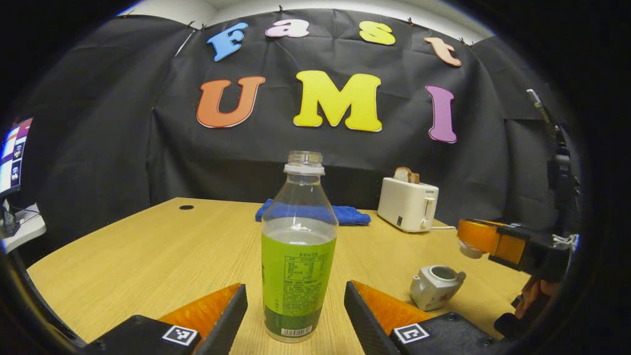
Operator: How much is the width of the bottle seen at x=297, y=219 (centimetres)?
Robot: Maybe 5.2cm.
